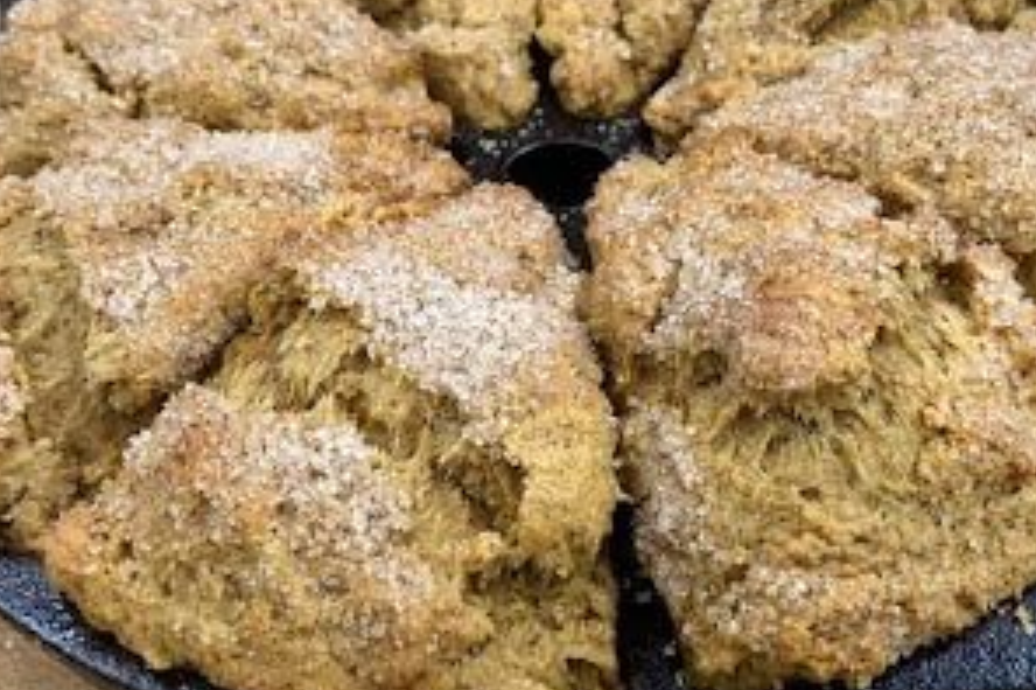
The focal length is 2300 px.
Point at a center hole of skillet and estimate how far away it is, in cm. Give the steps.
Position in the image: (558, 169)
Edge pixels: (502, 173), (607, 169)
Size in the image = √((607 - 502)² + (173 - 169)²) = 105 px
True size ≈ 2.0 cm
Distance = focal length × true size / size in the image = 2300 × 2.0 / 105 = 43.8 cm
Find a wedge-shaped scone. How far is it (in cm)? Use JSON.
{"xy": [92, 299], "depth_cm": 36.7}
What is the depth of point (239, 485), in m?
0.34
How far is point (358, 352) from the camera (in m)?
0.36
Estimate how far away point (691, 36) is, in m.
0.44
